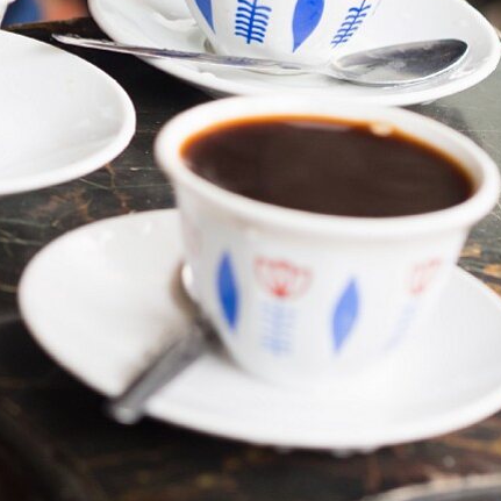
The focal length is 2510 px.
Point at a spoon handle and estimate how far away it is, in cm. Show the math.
Position in the image: (187, 56)
Edge pixels: (54, 37), (315, 69)
Span in the image = √((315 - 54)² + (69 - 37)²) = 263 px
Actual span ≈ 7.4 cm
Distance from the camera = focal length × actual span / span in the image = 2510 × 7.4 / 263 = 70.6 cm
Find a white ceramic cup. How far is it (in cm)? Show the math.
Position in the image: (312, 256)
Edge pixels: (186, 247), (457, 256)
Span in the image = √((457 - 186)² + (256 - 247)²) = 271 px
Actual span ≈ 6.1 cm
Distance from the camera = focal length × actual span / span in the image = 2510 × 6.1 / 271 = 56.5 cm
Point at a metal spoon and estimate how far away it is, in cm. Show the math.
Position in the image: (345, 65)
Edge pixels: (58, 38), (457, 62)
Span in the image = √((457 - 58)² + (62 - 38)²) = 400 px
Actual span ≈ 11.5 cm
Distance from the camera = focal length × actual span / span in the image = 2510 × 11.5 / 400 = 72.2 cm
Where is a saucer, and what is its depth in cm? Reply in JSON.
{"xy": [371, 413], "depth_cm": 56.0}
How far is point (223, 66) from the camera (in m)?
0.72
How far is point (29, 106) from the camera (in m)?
0.67
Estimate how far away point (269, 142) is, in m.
0.60
